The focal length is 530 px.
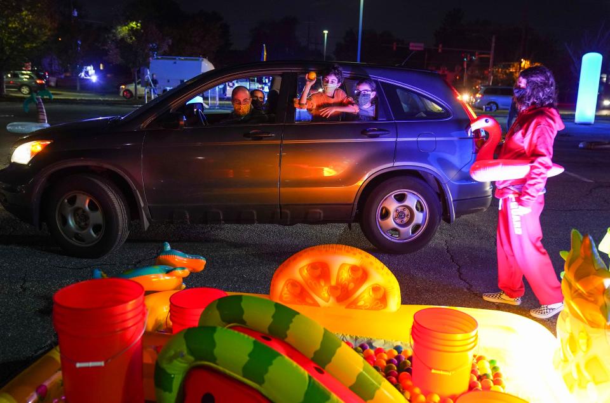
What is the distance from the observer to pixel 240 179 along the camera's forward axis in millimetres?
5059

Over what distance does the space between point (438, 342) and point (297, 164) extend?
109 inches

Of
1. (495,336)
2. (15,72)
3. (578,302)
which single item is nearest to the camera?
(578,302)

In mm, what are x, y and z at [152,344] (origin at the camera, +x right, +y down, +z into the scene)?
(-796, 748, 2799)

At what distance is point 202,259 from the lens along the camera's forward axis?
458cm

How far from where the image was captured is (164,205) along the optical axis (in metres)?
5.09

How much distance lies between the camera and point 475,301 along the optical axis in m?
4.31

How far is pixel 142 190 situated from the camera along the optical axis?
504cm

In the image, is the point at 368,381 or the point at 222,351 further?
the point at 368,381

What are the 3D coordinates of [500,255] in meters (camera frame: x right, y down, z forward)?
(1.52, 0.42, 4.16)

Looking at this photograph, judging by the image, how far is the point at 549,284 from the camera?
3.88 metres

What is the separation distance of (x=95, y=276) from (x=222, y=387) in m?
2.37

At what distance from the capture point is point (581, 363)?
8.36ft

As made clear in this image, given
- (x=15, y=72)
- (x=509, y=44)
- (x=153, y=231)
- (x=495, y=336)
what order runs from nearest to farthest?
(x=495, y=336) → (x=153, y=231) → (x=15, y=72) → (x=509, y=44)

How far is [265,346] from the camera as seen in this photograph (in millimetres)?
1773

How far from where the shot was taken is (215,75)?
5133mm

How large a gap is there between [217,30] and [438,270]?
52.7 m

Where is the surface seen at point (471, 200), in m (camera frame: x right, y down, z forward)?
(1.68, -0.01, 5.39)

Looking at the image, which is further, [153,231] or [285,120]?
[153,231]

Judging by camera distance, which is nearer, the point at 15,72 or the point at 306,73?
the point at 306,73

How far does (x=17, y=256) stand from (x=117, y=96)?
125 feet

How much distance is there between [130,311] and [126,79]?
67.4 m

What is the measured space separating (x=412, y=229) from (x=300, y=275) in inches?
85.4
